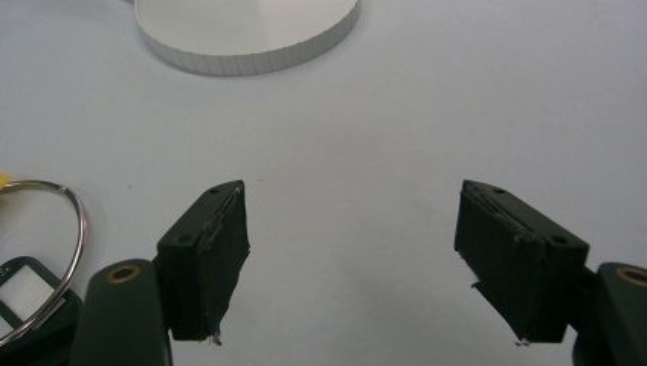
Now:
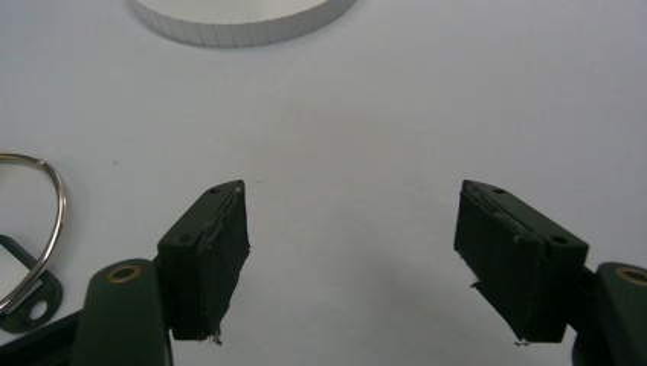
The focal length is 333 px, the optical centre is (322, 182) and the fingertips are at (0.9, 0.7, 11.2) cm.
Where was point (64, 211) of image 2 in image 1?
[84, 233]
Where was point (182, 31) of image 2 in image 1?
[191, 62]
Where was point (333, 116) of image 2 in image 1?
[333, 137]
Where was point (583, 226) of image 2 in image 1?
[582, 233]
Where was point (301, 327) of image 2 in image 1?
[302, 338]
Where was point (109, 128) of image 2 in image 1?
[124, 155]
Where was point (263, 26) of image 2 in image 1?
[265, 56]
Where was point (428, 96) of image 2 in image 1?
[424, 114]
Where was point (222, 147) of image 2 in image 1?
[228, 169]
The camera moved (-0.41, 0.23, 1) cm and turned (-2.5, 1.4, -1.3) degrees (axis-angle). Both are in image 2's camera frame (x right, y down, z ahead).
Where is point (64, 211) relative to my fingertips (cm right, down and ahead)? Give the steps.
Match in image 1: (84, 233)
Lens distortion: small
Corrected for the turn = (84, 233) rotated by (2.5, -1.4, 1.3) degrees = (72, 213)
Disparity in x = 72 - 64 = 8 px, too small to triangulate
Depth by eye ≈ 14.3 cm
Right of the camera = (x - centre x) * depth / focal length = (64 - 322) * 14.3 / 333 = -11.1 cm
Down from the camera = (y - centre y) * depth / focal length = (211 - 182) * 14.3 / 333 = 1.2 cm
From the fingertips = (right, down, depth) - fingertips = (-11.1, 1.2, 14.3) - (0.9, 0.7, 11.2) = (-12.0, 0.5, 3.1) cm
Between the fingers? no
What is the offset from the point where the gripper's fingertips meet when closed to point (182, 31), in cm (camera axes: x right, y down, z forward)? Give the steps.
Match in image 1: (191, 62)
Lens distortion: small, but the point shifts too little to triangulate reliably
Depth by eye ≈ 19.8 cm
Right of the camera = (x - centre x) * depth / focal length = (182 - 322) * 19.8 / 333 = -8.3 cm
Down from the camera = (y - centre y) * depth / focal length = (31 - 182) * 19.8 / 333 = -9.0 cm
From the fingertips = (right, down, depth) - fingertips = (-8.3, -9.0, 19.8) - (0.9, 0.7, 11.2) = (-9.2, -9.7, 8.6) cm
Between the fingers? no
